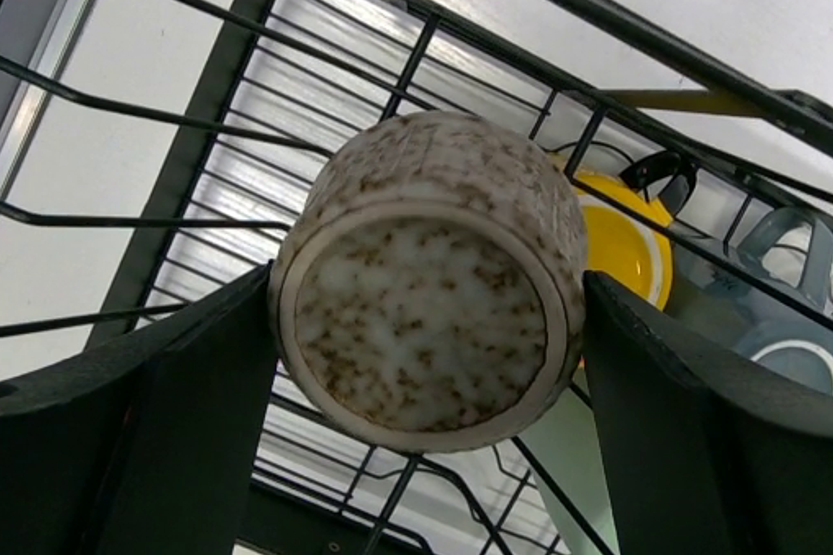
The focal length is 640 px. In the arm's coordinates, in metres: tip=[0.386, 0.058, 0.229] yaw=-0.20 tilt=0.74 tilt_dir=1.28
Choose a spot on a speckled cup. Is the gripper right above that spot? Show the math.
Speckled cup: at (429, 270)
Spot straight below the gripper: (432, 281)
Error right in the image ≈ -0.002 m
Error up in the image ≈ 0.009 m
Image right, in the arm's axes = (cos(yaw), sin(yaw)) = (cos(-0.20), sin(-0.20)) = (0.980, -0.199)
Image up, in the arm's axes = (-sin(yaw), cos(yaw)) = (0.199, 0.980)
Move = error right × image right + error up × image up = -0.002 × (0.980, -0.199) + 0.009 × (0.199, 0.980) = (0.000, 0.009) m
Target = tip + move = (0.386, 0.058) + (0.000, 0.009) = (0.386, 0.067) m
Length of the move = √(0.000² + 0.009²) = 0.009 m
Lined up (within 0.02 m)? 0.009 < 0.02, so yes
